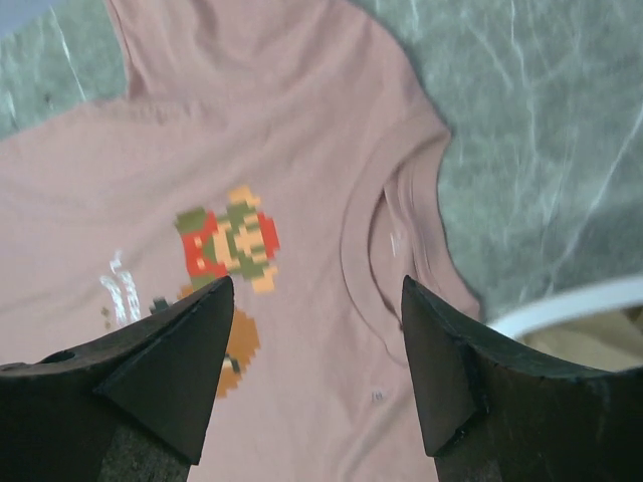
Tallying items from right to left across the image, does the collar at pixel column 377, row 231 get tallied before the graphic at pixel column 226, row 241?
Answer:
yes
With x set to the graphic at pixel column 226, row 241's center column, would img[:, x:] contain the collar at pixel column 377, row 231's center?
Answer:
yes
